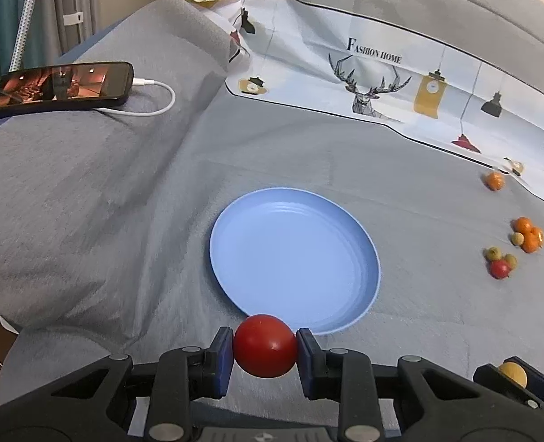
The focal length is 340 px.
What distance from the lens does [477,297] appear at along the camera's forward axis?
0.409 m

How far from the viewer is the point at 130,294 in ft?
1.001

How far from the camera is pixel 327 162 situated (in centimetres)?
52.7

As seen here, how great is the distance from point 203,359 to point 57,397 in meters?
0.052

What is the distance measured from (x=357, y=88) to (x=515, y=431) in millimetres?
743

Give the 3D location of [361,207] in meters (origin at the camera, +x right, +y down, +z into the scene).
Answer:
(0.130, -0.022, 0.477)

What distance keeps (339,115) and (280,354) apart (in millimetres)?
578

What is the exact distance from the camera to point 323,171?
0.512 m

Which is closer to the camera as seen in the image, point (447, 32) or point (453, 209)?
point (453, 209)

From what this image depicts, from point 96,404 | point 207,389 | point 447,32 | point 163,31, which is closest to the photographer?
point 96,404

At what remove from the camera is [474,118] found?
0.674m

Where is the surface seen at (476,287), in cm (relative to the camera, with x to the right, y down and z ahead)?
(30.3, 9.1, 42.0)

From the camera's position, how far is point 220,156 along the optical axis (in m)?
0.485

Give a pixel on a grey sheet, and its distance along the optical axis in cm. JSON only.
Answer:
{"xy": [97, 188], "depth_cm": 26.0}

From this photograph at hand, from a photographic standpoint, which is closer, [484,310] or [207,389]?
[207,389]

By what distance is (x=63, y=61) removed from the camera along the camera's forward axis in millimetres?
316

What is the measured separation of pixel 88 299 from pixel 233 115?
0.414m

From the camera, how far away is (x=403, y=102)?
2.274 ft
